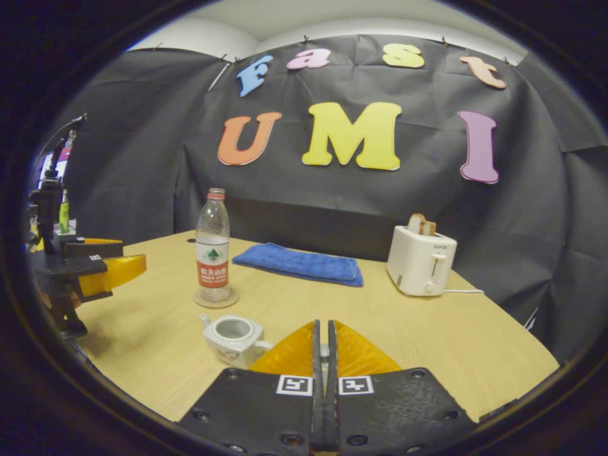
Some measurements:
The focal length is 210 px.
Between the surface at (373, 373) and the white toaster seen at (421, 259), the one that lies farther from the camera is the white toaster seen at (421, 259).
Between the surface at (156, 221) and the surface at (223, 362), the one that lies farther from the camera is the surface at (156, 221).
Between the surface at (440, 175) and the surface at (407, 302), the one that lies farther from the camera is the surface at (440, 175).
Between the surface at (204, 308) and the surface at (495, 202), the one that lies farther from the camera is the surface at (495, 202).
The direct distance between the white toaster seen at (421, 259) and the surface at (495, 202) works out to 42.5 cm.
